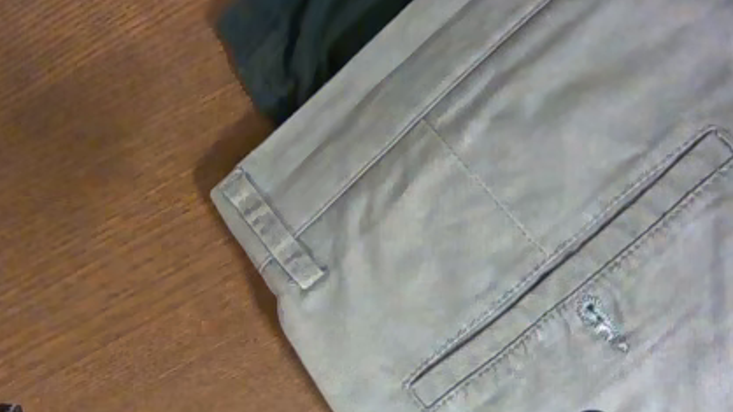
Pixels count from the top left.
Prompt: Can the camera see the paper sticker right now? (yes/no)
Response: No

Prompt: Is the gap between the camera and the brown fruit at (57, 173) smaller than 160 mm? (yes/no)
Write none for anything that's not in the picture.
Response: none

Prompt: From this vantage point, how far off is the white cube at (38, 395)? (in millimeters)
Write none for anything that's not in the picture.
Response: none

